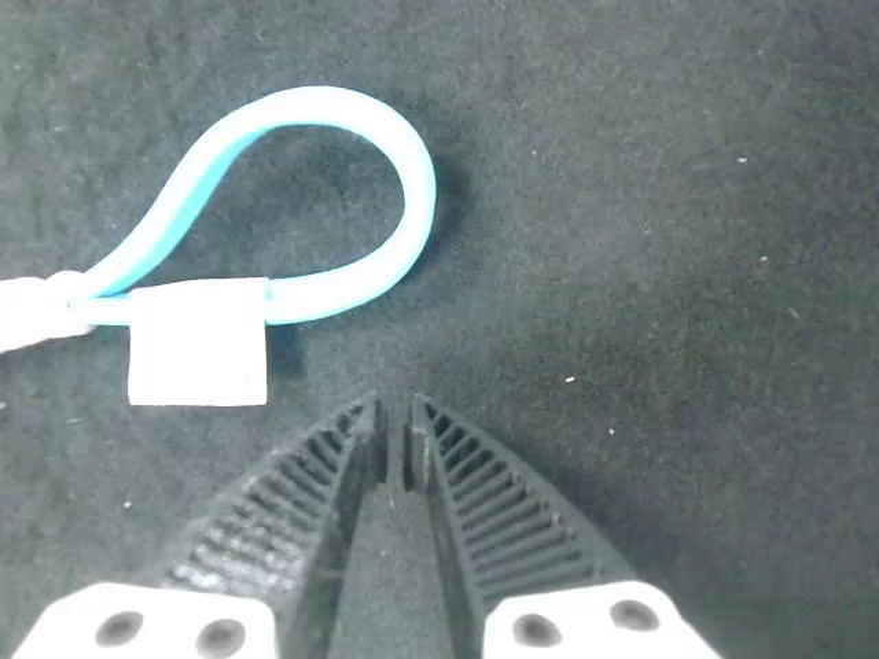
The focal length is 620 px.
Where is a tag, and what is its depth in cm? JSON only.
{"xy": [199, 342], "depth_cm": 13.3}
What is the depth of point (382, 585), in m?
0.136
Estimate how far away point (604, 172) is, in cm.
13.7
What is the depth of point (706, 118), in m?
0.136
